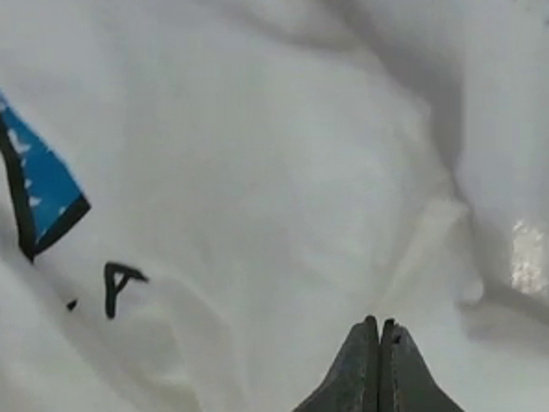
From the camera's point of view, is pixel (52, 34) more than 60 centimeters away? nope
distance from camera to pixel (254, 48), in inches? 10.4 inches
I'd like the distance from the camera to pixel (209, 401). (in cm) 28.5 centimeters
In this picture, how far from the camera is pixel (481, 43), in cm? 24.5 centimeters
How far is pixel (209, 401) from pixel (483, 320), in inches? 4.4 inches
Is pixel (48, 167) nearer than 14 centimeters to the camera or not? nope
